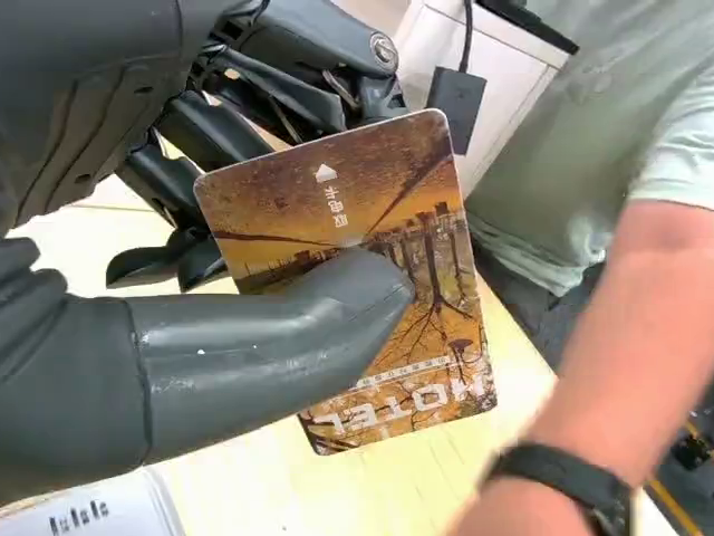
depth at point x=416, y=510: 323 millimetres
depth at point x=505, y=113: 500 millimetres
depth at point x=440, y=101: 386 millimetres
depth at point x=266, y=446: 306 millimetres
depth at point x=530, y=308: 739 millimetres
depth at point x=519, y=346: 528 millimetres
